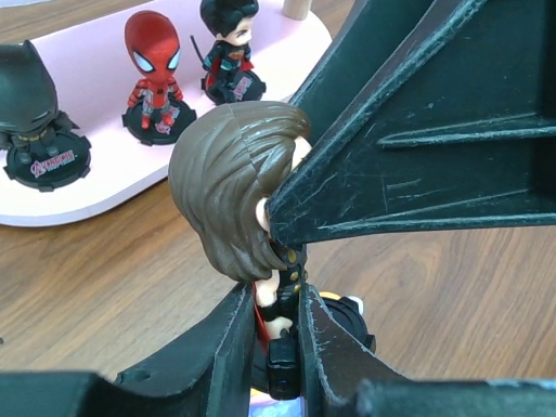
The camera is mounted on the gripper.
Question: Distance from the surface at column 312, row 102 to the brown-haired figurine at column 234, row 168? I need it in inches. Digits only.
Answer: 2.2

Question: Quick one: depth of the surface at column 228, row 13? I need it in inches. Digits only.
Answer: 12.5

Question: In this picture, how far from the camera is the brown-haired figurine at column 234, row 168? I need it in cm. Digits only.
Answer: 11.1

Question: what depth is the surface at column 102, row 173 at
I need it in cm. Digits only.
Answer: 32.2

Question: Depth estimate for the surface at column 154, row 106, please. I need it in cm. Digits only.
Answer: 33.1

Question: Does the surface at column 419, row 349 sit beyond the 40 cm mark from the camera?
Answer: Nope.

